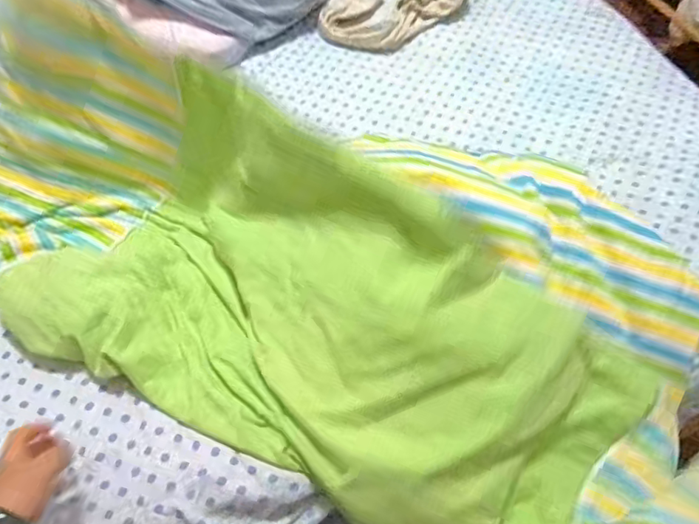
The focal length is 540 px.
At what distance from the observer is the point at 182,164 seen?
0.755m

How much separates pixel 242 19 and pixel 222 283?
55.9 cm

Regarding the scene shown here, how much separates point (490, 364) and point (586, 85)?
631mm

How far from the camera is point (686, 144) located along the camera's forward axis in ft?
2.854

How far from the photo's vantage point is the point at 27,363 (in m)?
0.653

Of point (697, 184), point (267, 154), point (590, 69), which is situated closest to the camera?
point (267, 154)

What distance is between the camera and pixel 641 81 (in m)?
0.968

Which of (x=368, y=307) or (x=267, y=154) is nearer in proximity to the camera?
(x=368, y=307)

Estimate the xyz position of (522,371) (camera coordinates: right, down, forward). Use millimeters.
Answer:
(185, 119, 574)

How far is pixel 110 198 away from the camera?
2.673 feet

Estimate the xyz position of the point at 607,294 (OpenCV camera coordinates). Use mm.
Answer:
(316, 41, 668)

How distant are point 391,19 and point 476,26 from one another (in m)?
0.166

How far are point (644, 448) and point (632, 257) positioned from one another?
232mm

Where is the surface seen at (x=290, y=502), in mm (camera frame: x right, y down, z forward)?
(-66, 268, 575)

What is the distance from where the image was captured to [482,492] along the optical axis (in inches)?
21.69

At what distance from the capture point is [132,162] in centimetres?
81.3

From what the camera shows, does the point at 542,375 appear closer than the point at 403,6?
Yes

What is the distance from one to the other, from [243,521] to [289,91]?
27.76 inches

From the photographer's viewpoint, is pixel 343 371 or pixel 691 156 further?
pixel 691 156

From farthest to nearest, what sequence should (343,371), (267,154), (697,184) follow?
1. (697,184)
2. (267,154)
3. (343,371)

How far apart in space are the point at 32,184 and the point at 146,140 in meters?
0.177

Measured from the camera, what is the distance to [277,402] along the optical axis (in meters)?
0.599

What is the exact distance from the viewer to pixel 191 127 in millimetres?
715
